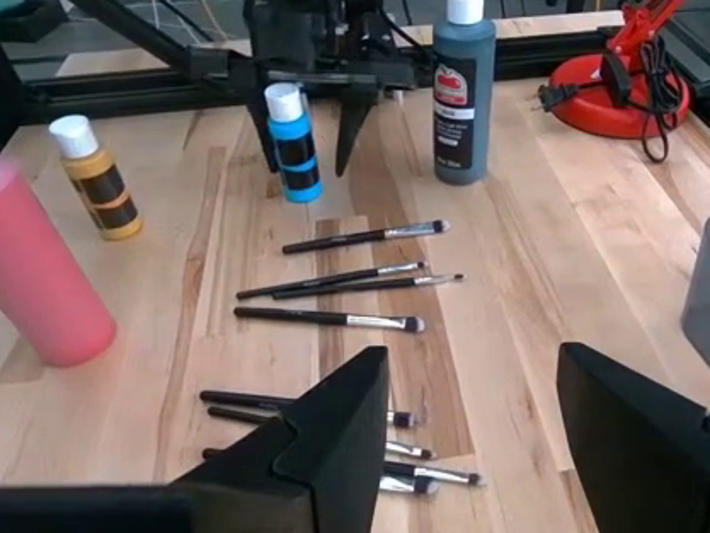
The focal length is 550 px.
For this image, is point (x=184, y=283) less than 20 cm away from the camera? Answer yes or no.
Answer:
no
Which one is farther, camera-wise: point (x=446, y=147) or point (x=154, y=31)?
Answer:
Of point (x=446, y=147) and point (x=154, y=31), the more distant from the viewpoint is point (x=154, y=31).
How far is point (x=559, y=38) from me, looking through this camera? A rough figure will do.
Answer:
Relative to the camera, point (x=559, y=38) sits at a depth of 67 cm.
Where along the depth axis is point (x=518, y=91), counting from the camera? A rough figure will do.
Answer:
Relative to the camera, point (x=518, y=91) sits at a depth of 62 cm.
